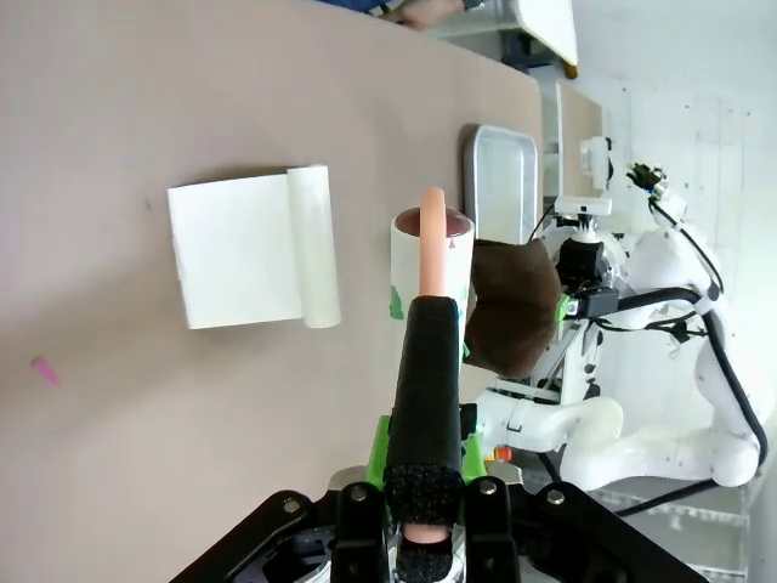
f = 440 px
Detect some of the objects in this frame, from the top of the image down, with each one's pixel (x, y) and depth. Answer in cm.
1. metal tray: [500, 165]; 72.8 cm
2. white paper towel roll: [308, 187]; 26.7 cm
3. brown cloth: [511, 323]; 46.0 cm

